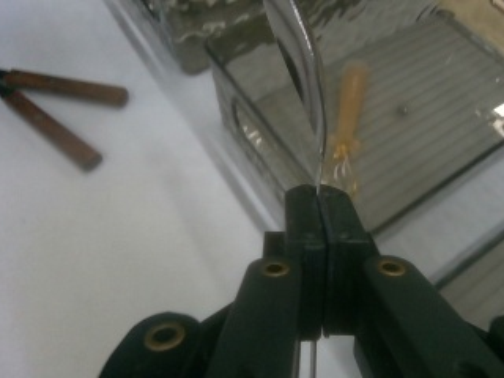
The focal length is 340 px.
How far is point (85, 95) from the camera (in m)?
0.269
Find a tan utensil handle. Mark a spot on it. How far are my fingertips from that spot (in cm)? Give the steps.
Where the fingertips would meet: pixel (310, 209), depth: about 11.2 cm
Tan utensil handle: pixel (111, 95), depth: about 26.9 cm
Ahead = object depth - fingertip depth = 26.9 - 11.2 = 15.7 cm
Right of the fingertips: about -14.5 cm
Down from the fingertips: about -8.1 cm
Distance = sqrt(ahead^2 + right^2 + down^2) = sqrt(15.7^2 + (-14.5)^2 + (-8.1)^2) = 22.9 cm
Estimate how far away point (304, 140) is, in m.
0.266
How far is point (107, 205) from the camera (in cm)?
23.8
